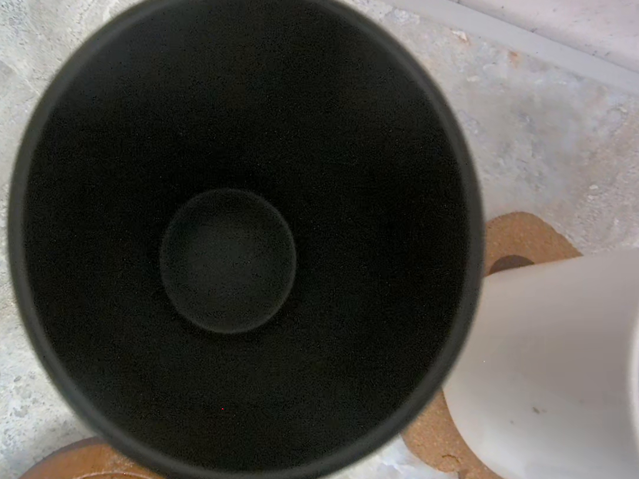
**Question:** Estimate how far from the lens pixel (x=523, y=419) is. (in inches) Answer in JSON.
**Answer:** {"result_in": 5.7}

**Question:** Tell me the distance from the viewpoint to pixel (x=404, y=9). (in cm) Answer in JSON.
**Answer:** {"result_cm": 23.0}

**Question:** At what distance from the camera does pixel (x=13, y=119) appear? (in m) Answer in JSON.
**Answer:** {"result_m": 0.156}

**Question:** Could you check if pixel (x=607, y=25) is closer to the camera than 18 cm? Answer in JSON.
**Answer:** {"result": false}

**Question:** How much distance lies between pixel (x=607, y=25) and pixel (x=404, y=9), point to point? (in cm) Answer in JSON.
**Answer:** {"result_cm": 12.3}

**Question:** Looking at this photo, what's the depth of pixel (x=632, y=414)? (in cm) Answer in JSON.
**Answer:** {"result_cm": 11.5}

